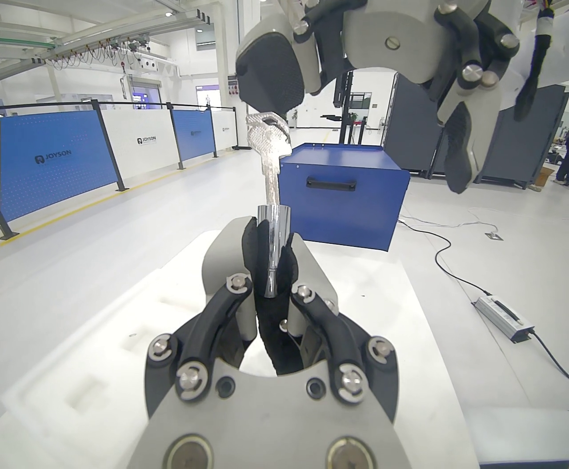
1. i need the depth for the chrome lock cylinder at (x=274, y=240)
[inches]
4.5 in
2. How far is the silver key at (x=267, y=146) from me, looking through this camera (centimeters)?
12.6 cm
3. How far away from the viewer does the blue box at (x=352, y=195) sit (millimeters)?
613 mm
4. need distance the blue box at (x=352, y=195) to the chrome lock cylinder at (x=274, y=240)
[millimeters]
565 mm
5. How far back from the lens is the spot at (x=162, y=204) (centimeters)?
262.2 cm
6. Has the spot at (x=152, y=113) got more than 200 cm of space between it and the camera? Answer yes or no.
Yes
